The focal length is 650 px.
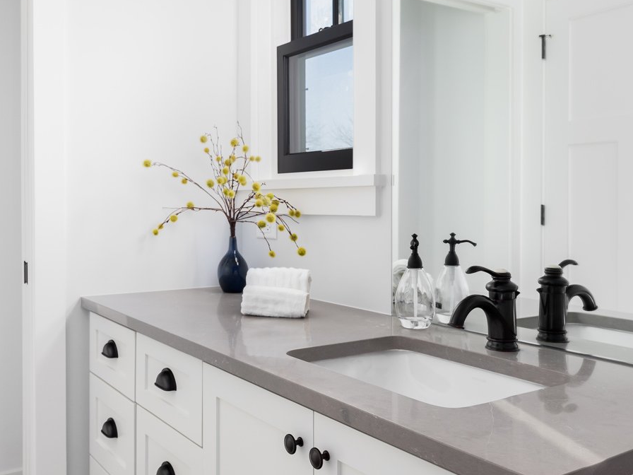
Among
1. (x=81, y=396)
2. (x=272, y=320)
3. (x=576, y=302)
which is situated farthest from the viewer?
(x=81, y=396)

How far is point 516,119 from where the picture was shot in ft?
4.63

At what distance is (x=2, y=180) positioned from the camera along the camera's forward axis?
2.46 m

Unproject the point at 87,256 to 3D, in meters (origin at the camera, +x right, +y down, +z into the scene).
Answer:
(-0.71, 0.06, 1.99)

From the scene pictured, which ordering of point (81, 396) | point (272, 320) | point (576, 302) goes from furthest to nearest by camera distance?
point (81, 396) → point (272, 320) → point (576, 302)

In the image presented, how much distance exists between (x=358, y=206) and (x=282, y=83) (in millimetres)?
636

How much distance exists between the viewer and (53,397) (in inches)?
75.5

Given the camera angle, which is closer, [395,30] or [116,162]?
[395,30]

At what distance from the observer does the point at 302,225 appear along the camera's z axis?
2.09 m

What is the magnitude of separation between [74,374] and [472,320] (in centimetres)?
122

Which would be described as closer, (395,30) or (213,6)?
(395,30)

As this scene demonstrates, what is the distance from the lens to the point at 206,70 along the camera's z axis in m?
2.24

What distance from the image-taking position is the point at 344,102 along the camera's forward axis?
204 cm

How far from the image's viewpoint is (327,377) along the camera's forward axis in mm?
1056

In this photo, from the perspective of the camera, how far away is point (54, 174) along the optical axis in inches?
75.1

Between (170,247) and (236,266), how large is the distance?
0.25 metres

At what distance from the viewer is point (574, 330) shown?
1306 mm

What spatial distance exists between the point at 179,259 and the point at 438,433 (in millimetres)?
1516

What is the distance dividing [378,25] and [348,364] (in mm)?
928

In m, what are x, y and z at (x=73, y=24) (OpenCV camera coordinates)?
(-0.75, -0.65, 1.96)

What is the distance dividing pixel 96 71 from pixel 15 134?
27.7 inches

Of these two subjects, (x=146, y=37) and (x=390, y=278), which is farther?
(x=146, y=37)

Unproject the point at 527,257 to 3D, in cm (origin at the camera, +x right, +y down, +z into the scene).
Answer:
(43, 4, 139)
